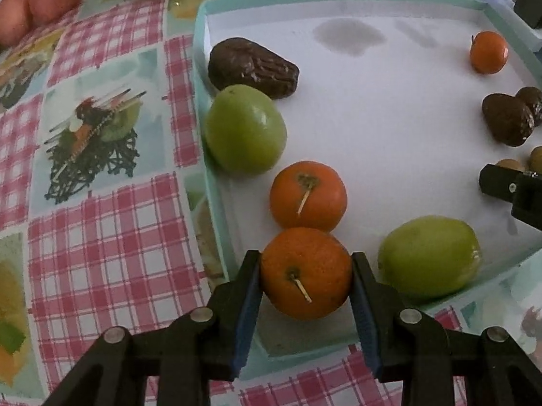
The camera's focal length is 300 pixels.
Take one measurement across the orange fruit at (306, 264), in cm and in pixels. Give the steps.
True size ≈ 3.5 cm
Edge pixels: (306, 227), (306, 319)
Size in the image = 319 - 227 = 92 px
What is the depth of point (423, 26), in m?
0.235
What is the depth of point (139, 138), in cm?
17.1
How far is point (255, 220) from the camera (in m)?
0.148
